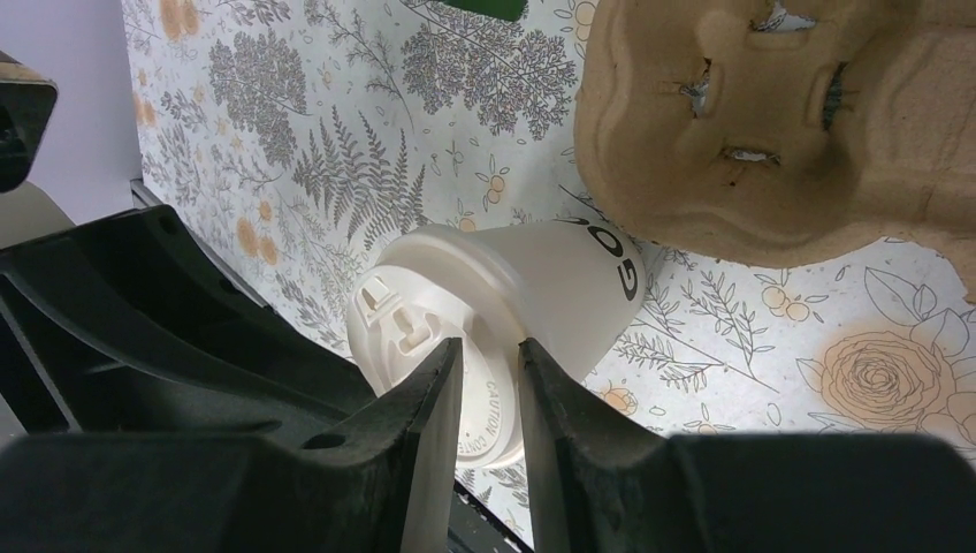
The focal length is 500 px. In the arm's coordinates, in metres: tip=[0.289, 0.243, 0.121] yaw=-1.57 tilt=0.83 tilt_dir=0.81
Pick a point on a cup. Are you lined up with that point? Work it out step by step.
Cup: at (493, 287)
Spot straight below the gripper: (549, 310)
Gap right in the picture ~ -0.005 m
Gap up in the picture ~ 0.015 m
Picture right, in the arm's axes = (cos(yaw), sin(yaw)) = (cos(-1.57), sin(-1.57)) = (0.001, -1.000)
Picture up, in the arm's axes = (-sin(yaw), cos(yaw)) = (1.000, 0.001)
Move = gap right * picture right + gap up * picture up = -0.005 * (0.001, -1.000) + 0.015 * (1.000, 0.001) = (0.015, 0.005) m
New position = tip + move = (0.289, 0.243) + (0.015, 0.005) = (0.304, 0.248) m
Length of the move = sqrt(0.015**2 + 0.005**2) = 0.016 m
Lined up (within 0.02 m)? 0.016 < 0.02, so yes
